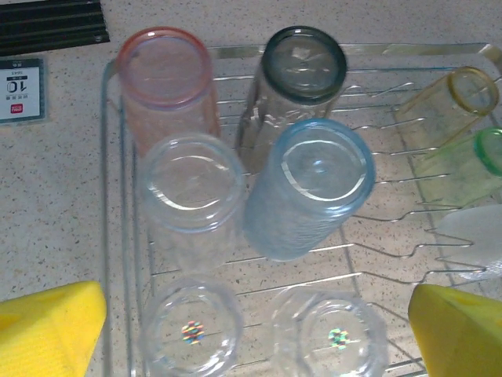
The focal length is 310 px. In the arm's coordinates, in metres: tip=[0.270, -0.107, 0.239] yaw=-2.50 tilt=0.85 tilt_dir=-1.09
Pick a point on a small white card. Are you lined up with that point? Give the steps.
Small white card: at (21, 75)
Where the gripper would land, going straight down: (216, 303)
Offset right in the image: about -0.234 m
Offset up in the image: about 0.243 m
Image right, in the arm's axes = (cos(yaw), sin(yaw)) = (cos(-2.50), sin(-2.50)) = (-0.801, -0.598)
Image up, in the arm's axes = (-sin(yaw), cos(yaw)) = (0.598, -0.801)
Move = offset right * image right + offset up * image up = -0.234 * (-0.801, -0.598) + 0.243 * (0.598, -0.801) = (0.333, -0.055) m
Target = tip + move = (0.270, -0.107) + (0.333, -0.055) = (0.603, -0.162) m
Length of the move = sqrt(0.333^2 + (-0.055)^2) = 0.338 m
Lined up (within 0.02 m)? 0.338 >= 0.02, so no
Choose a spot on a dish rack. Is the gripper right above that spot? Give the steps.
Dish rack: at (387, 250)
Where the gripper would land, going straight down: (216, 303)
Offset right in the image: about 0.191 m
Offset up in the image: about 0.057 m
Image right, in the arm's axes = (cos(yaw), sin(yaw)) = (cos(-2.50), sin(-2.50)) = (-0.801, -0.598)
Image up, in the arm's axes = (-sin(yaw), cos(yaw)) = (0.598, -0.801)
Move = offset right * image right + offset up * image up = 0.191 * (-0.801, -0.598) + 0.057 * (0.598, -0.801) = (-0.119, -0.160) m
Target = tip + move = (0.270, -0.107) + (-0.119, -0.160) = (0.151, -0.267) m
Length of the move = sqrt((-0.119)^2 + (-0.160)^2) = 0.199 m
Lined up (within 0.02 m)? 0.199 >= 0.02, so no
